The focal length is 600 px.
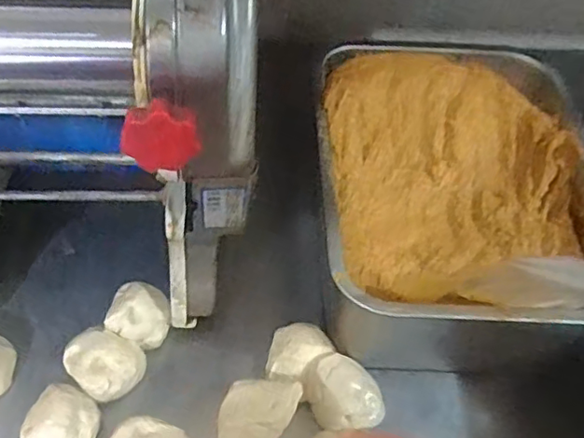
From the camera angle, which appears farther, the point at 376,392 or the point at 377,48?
the point at 377,48

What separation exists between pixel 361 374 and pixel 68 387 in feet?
0.90

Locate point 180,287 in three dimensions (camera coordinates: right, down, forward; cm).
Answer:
(-10.5, 6.4, 54.8)

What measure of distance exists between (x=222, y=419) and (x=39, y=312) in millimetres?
236

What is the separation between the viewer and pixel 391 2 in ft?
3.09

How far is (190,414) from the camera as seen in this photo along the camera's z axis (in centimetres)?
60.5

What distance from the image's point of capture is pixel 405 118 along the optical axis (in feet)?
2.15

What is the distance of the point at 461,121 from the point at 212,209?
329 millimetres

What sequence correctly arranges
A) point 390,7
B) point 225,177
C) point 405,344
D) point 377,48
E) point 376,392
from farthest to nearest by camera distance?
point 390,7, point 377,48, point 405,344, point 376,392, point 225,177

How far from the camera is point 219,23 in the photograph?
1.138 ft

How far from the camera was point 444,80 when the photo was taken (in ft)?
2.21

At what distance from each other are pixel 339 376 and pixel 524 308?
0.16 meters

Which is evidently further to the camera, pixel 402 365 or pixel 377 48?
pixel 377 48

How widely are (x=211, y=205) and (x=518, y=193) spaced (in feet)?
1.11

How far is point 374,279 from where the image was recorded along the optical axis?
55.8 centimetres

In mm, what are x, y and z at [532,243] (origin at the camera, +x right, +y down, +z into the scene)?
(222, 26, 597)

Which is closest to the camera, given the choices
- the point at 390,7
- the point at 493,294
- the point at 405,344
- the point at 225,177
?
the point at 225,177

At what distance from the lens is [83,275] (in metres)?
0.64

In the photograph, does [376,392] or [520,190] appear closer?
[376,392]

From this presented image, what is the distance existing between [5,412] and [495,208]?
514 mm

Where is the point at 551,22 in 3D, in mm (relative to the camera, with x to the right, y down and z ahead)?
(395, -298, 1026)

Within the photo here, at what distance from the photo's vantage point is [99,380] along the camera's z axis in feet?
1.70

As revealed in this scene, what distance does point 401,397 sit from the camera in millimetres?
607
